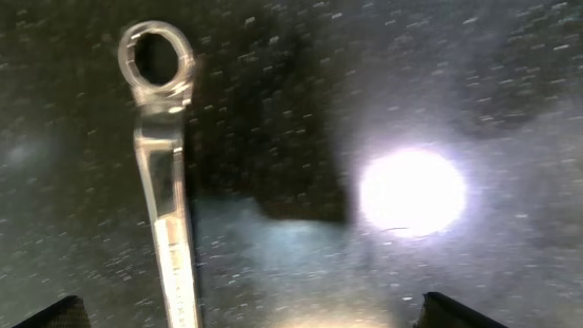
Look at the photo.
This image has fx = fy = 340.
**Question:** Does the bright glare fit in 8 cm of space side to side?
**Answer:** yes

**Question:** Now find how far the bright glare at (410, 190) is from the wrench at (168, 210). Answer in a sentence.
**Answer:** The bright glare lies at a distance from the wrench of about 9.0 cm.

